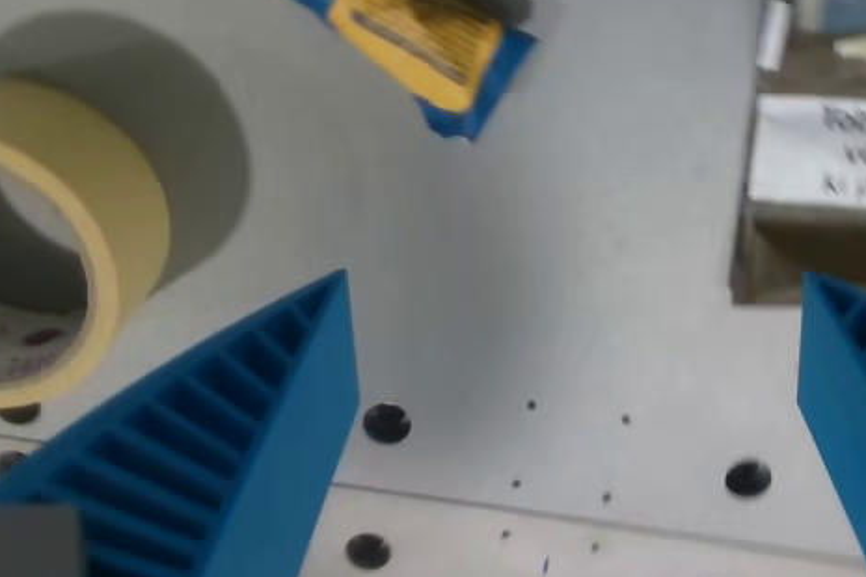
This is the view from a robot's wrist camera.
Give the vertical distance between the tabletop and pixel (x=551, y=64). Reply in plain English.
Its height is 0 in.

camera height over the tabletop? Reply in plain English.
The camera is at 14 in.

